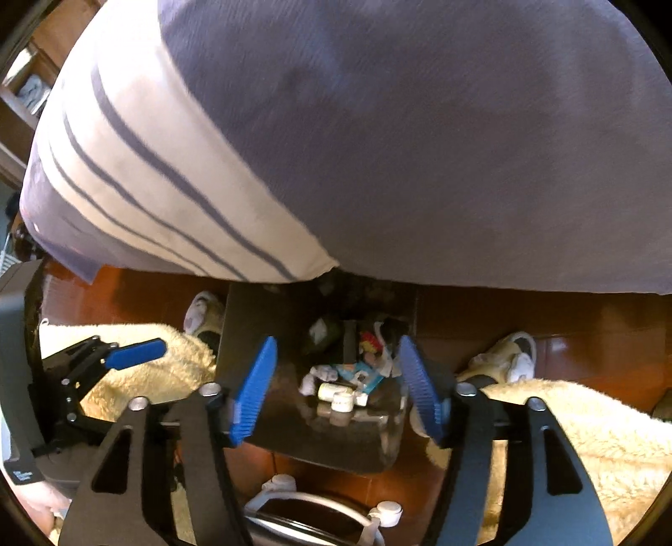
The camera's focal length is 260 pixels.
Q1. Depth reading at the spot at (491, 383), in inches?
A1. Looks like 11.6 inches.

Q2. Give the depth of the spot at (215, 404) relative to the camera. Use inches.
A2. Depth: 2.6 inches.

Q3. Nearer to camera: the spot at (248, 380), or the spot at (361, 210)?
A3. The spot at (248, 380) is nearer the lens.

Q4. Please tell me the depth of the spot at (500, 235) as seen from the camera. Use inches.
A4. Roughly 4.4 inches from the viewpoint.

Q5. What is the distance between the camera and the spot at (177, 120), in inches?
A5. About 2.7 inches.

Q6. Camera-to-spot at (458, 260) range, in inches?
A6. The camera is 5.8 inches from the spot at (458, 260).

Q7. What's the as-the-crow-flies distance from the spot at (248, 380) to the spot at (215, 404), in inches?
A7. About 0.6 inches.

